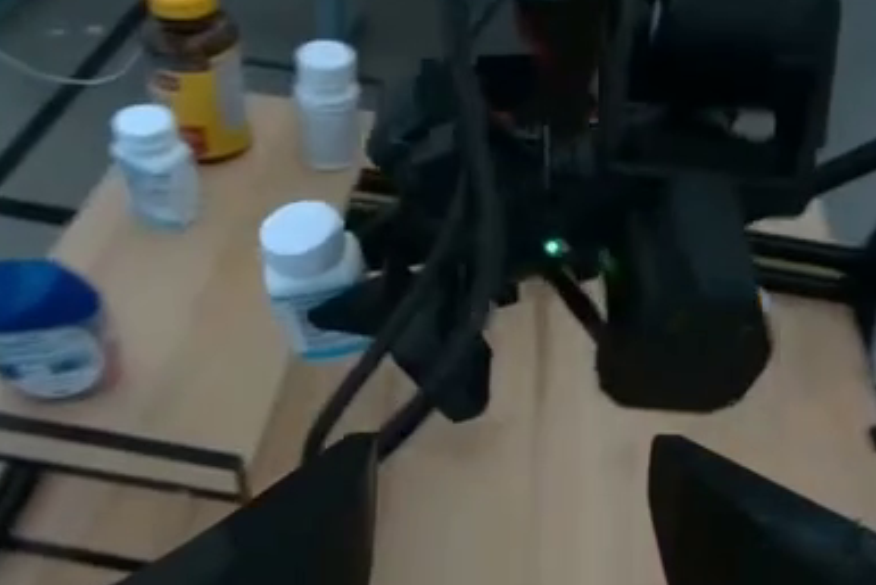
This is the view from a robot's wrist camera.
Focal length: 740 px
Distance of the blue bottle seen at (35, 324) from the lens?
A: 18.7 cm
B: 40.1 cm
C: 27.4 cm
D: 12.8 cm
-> B
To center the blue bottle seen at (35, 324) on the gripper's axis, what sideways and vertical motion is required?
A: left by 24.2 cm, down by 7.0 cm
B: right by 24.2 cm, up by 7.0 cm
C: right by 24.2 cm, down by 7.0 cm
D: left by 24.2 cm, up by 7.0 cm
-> A
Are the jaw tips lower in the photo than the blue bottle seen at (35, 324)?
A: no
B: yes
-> B
